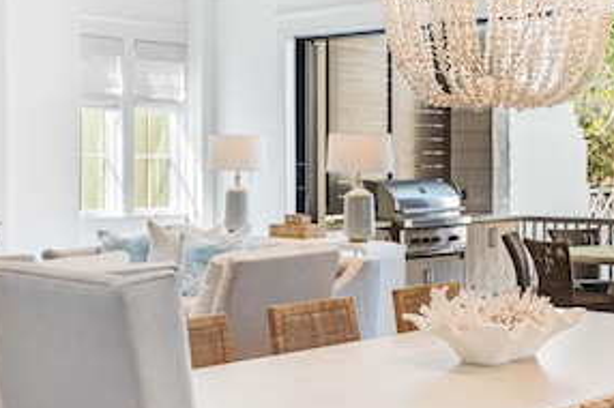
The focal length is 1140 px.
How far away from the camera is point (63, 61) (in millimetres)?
7979

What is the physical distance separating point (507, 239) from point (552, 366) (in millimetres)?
3885

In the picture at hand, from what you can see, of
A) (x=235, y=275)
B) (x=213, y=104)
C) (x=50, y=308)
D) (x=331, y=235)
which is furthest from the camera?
(x=213, y=104)

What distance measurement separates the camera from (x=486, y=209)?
9529 mm

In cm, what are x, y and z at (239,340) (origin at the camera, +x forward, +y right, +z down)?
(438, -26, 52)

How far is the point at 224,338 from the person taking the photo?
3.39 meters

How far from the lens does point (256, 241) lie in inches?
253

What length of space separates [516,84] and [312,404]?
110cm

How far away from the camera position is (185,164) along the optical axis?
8916 mm

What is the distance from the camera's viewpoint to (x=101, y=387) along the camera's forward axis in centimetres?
213

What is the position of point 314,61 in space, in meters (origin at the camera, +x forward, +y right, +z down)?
(8.77, 0.06, -1.10)

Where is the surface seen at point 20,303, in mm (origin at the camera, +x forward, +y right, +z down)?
(2266, -574, 200)

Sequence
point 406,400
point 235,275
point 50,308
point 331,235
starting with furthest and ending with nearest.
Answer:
point 331,235 → point 235,275 → point 406,400 → point 50,308

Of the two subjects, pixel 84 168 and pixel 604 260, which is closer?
pixel 604 260

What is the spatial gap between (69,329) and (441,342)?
1.72 metres

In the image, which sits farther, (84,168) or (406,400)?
(84,168)

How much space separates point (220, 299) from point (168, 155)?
4.62 m

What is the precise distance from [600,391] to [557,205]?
7.15 m

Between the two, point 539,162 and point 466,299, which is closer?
point 466,299

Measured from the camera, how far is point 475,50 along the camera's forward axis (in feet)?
10.3

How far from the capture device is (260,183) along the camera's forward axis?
28.5 feet

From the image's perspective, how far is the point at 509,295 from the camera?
128 inches

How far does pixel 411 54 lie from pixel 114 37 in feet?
18.2
